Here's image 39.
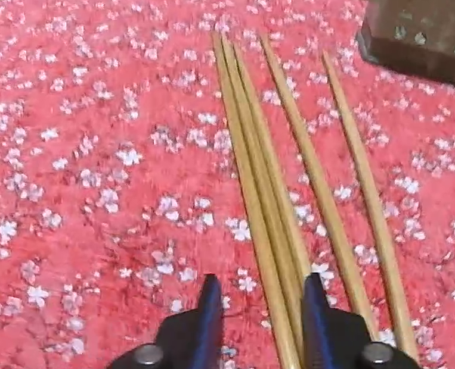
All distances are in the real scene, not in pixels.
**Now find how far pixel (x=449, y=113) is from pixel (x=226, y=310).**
0.204 m

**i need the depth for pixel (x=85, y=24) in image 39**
0.280 m

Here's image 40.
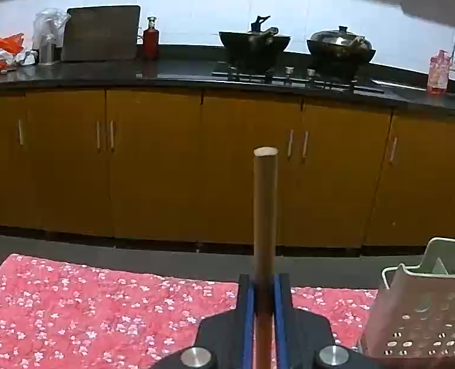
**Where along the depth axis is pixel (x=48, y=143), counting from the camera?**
1.399 m

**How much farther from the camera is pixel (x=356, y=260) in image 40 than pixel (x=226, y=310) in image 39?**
1.467 m

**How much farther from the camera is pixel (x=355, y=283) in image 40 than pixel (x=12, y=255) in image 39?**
1.296 m

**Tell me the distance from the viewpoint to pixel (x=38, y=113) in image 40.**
1.348 m

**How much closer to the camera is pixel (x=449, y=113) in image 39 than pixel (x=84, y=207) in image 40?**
1.297 m

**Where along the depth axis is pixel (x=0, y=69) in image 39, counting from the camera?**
0.241 m

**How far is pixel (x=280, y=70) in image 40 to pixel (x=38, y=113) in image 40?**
1.042 m

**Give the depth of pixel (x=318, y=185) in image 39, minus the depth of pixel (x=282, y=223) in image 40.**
-1.381 m

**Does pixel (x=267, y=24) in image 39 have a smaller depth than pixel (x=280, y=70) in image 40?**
Yes

